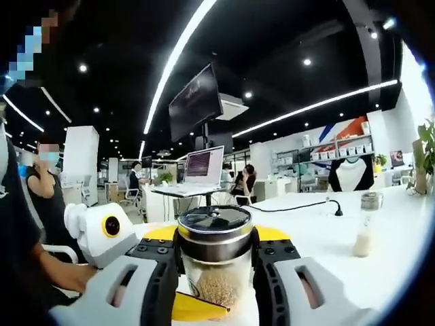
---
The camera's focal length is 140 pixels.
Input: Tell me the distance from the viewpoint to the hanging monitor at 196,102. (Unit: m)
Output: 0.82
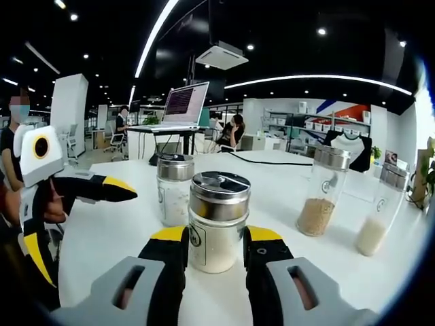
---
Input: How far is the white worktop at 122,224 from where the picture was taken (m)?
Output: 0.15
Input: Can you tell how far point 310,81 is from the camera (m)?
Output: 3.37
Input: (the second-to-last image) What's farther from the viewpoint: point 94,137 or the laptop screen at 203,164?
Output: point 94,137
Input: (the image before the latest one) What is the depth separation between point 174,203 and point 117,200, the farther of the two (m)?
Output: 2.01
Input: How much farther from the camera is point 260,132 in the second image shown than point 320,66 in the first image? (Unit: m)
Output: 1.91
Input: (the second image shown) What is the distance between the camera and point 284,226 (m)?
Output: 0.18
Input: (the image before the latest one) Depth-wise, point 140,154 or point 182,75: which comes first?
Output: point 182,75
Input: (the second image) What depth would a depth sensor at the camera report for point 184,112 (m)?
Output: 0.71
